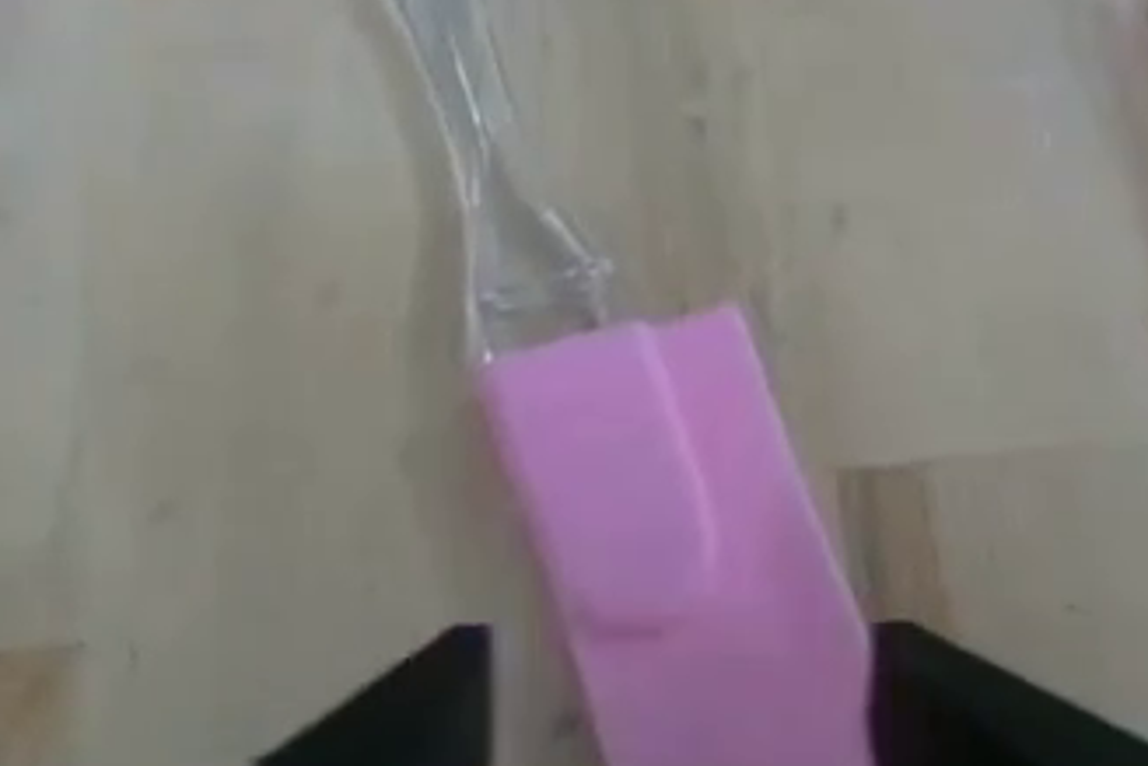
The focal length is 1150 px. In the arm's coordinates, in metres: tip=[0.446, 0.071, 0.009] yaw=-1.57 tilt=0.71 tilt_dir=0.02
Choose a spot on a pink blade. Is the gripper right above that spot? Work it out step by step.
Pink blade: at (712, 617)
Going straight down, the gripper lands at: (701, 714)
Gap right in the picture ≈ 0.001 m
Gap up in the picture ≈ 0.011 m
Picture right, in the arm's axes = (cos(yaw), sin(yaw)) = (cos(-1.57), sin(-1.57)) = (0.001, -1.000)
Picture up, in the arm's axes = (-sin(yaw), cos(yaw)) = (1.000, 0.001)
Move = gap right × picture right + gap up × picture up = 0.001 × (0.001, -1.000) + 0.011 × (1.000, 0.001) = (0.011, -0.001) m
Target = tip + move = (0.446, 0.071) + (0.011, -0.001) = (0.457, 0.070) m
Distance to move = √(0.011² + (-0.001)²) = 0.011 m
Lined up (within 0.02 m)? 0.011 < 0.02, so yes
